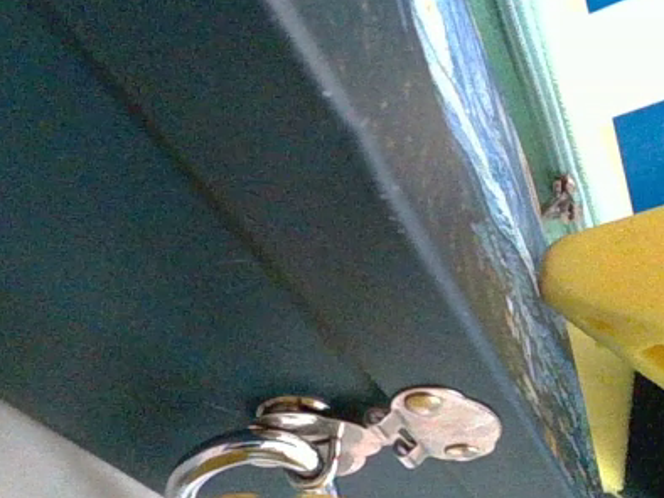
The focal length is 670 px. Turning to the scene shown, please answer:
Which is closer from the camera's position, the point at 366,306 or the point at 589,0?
the point at 366,306

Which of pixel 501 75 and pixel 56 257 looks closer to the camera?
pixel 56 257

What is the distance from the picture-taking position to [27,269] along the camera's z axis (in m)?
0.071

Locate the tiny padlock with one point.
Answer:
(216, 466)

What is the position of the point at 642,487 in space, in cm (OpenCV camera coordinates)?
(9.0, 6.9, 19.8)

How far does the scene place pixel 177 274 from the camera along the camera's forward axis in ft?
0.235

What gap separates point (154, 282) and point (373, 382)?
0.107 ft

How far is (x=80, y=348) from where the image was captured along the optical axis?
8.3cm

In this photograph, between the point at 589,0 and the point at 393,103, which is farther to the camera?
the point at 589,0

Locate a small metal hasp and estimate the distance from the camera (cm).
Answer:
(440, 426), 9.3 cm

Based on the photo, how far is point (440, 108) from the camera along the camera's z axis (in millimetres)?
90

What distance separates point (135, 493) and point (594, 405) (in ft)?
0.452

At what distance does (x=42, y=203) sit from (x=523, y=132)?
0.239 metres

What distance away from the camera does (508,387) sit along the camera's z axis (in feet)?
0.295

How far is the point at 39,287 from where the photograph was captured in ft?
0.241

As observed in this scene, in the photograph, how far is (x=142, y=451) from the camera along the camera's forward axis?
0.108 meters

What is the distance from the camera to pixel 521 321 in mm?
109

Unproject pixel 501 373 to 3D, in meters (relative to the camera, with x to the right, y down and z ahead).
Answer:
(0.022, 0.016, 0.088)

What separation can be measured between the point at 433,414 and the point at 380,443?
0.049 ft
